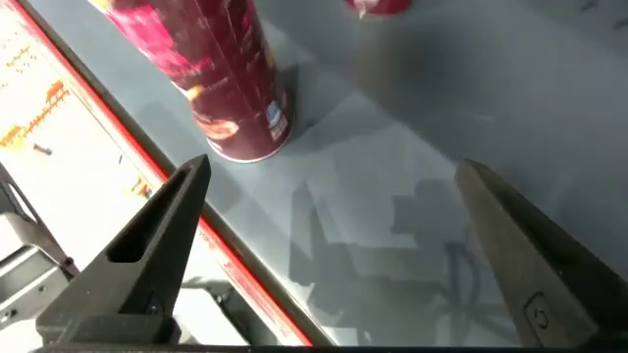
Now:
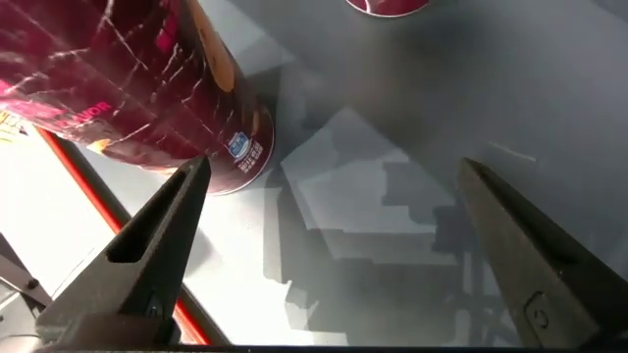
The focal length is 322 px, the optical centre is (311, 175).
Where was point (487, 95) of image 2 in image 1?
[461, 85]
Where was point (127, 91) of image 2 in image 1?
[220, 55]
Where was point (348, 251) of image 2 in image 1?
[355, 203]
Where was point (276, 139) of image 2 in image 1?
[295, 122]
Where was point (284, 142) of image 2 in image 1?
[302, 122]
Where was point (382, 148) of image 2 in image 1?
[380, 126]
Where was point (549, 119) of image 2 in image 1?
[509, 102]
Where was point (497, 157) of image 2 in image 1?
[470, 131]
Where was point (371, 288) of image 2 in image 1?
[374, 230]
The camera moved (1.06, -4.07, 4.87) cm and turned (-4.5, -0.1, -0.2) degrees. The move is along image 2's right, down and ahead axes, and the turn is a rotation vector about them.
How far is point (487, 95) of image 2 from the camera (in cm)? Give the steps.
Match in image 1: (461, 85)
Lens distortion: small
Corrected for the turn = (461, 85) rotated by (4.5, 0.1, 0.2) degrees = (466, 58)
Shift in y = 58 - 95 = -37 px
Pixels from centre = 58 - 175 = -117 px
Depth = (focal length * move down - pixels from centre * move ahead) / shift = (322 * (-4.07) - (-117) * 4.87) / (-37) = (-1310.54 - (-569.79)) / (-37) = -740.75 / (-37) = 20.0 cm
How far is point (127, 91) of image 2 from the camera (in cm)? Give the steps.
Match in image 1: (220, 55)
Lens distortion: small
Corrected for the turn = (220, 55) rotated by (4.5, 0.1, 0.2) degrees = (218, 25)
Shift in x = 218 - 127 = 91 px
Pixels from centre = 218 - 311 = -93 px
Depth = (focal length * move right - pixels from centre * move ahead) / shift = (322 * 1.06 - (-93) * 4.87) / 91 = (341.32 - (-452.91)) / 91 = 794.23 / 91 = 8.7 cm
